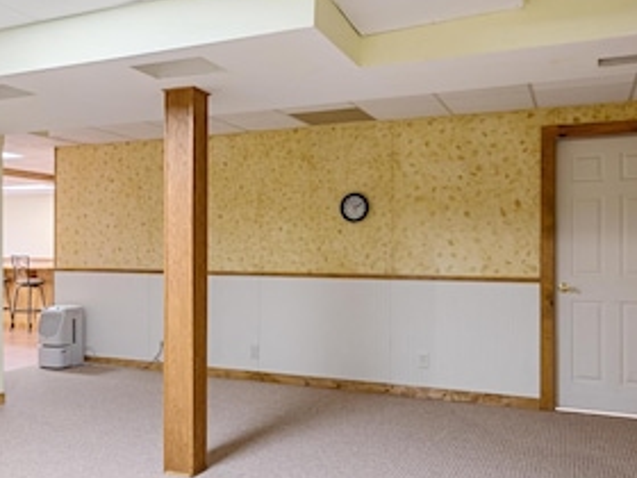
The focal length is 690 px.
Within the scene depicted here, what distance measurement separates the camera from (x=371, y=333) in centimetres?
600

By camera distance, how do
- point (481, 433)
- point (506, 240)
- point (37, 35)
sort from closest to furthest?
point (37, 35), point (481, 433), point (506, 240)

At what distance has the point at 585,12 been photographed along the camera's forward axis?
10.3 feet

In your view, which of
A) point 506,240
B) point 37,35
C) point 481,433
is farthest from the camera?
point 506,240

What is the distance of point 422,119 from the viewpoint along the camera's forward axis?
232 inches

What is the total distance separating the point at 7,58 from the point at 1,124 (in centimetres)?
155

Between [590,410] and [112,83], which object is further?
[590,410]

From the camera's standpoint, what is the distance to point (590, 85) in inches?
184

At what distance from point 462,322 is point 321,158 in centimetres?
188

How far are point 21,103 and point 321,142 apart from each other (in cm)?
281

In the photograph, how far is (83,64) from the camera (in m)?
3.30

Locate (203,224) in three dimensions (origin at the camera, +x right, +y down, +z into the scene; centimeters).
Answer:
(-65, -8, 378)

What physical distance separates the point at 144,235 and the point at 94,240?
668mm

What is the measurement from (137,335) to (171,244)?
3.51m

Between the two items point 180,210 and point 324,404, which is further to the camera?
point 324,404

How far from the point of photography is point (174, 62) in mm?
3407

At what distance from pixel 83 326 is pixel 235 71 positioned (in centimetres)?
435

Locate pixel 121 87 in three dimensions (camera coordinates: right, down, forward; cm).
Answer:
(-112, -85, 381)

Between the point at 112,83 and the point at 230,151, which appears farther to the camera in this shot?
the point at 230,151

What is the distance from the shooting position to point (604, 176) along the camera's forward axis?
5.40 metres

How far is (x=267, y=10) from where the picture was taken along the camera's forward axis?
2.92 meters

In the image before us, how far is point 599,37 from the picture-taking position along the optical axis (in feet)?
10.2

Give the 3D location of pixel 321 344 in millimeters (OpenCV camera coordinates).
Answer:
(3, 949, 6181)
